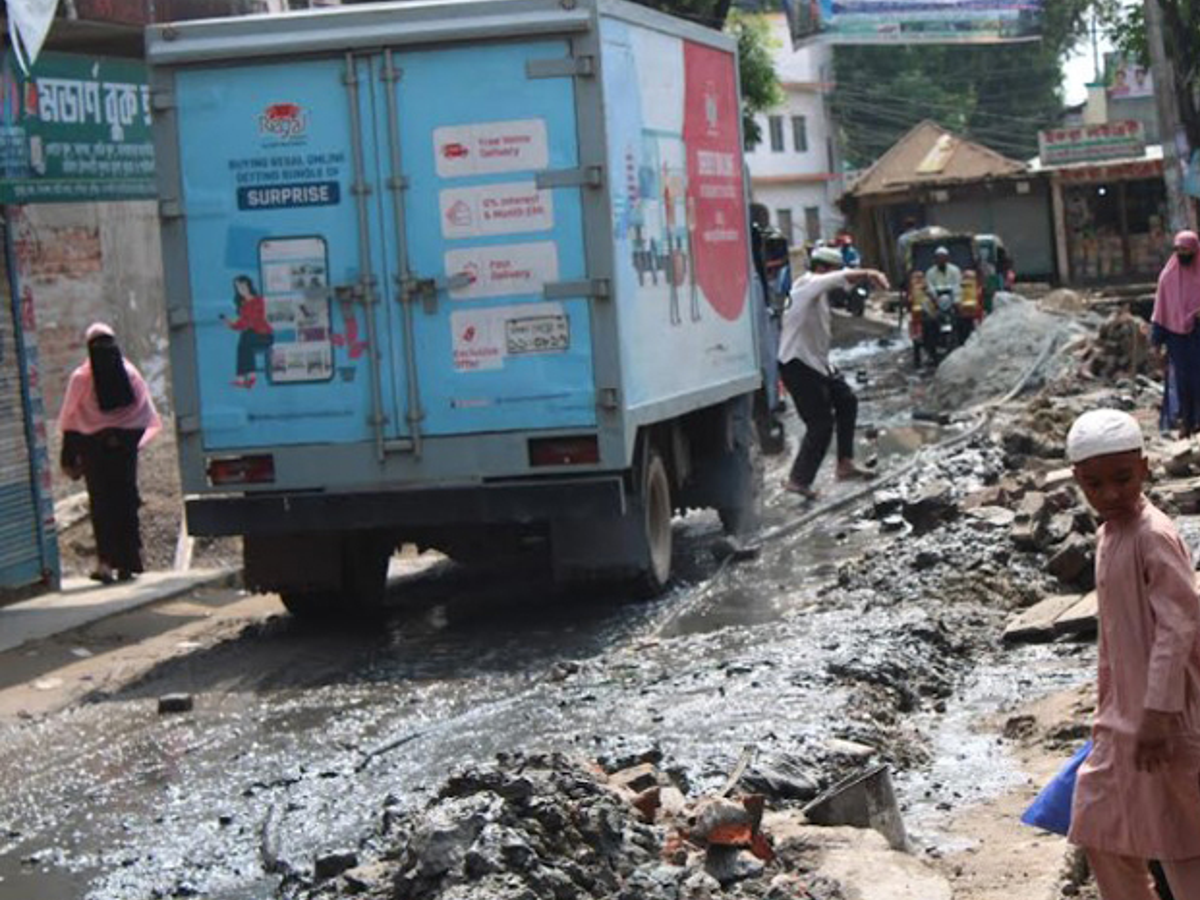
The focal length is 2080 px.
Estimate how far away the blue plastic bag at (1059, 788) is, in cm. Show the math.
Edges: (1089, 738), (1063, 836)
Real size ≈ 25.0 cm
Size in pixels = √((1089 − 1063)² + (836 − 738)²) = 101 px
Depth = focal length × real size / size in pixels = 2080 × 25.0 / 101 = 514.9 cm
